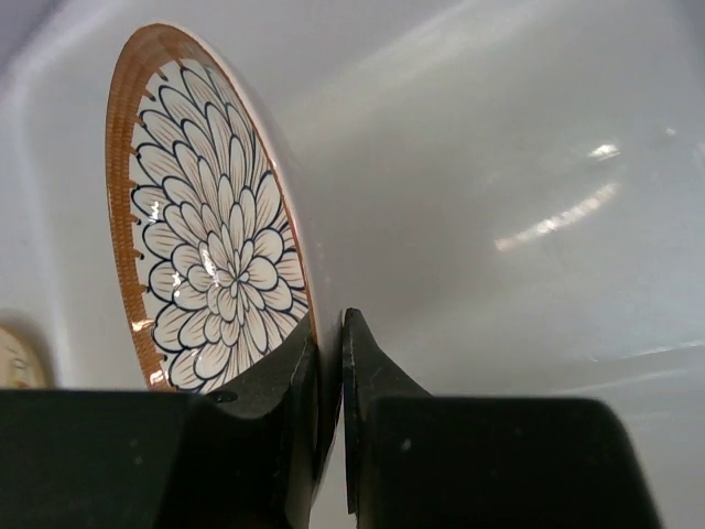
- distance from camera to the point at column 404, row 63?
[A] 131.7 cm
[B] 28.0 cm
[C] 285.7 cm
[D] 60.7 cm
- [B]
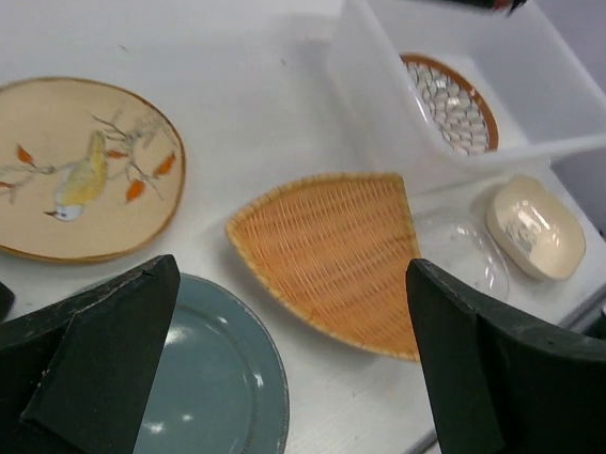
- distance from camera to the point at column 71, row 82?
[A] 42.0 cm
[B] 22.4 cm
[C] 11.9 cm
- [A]
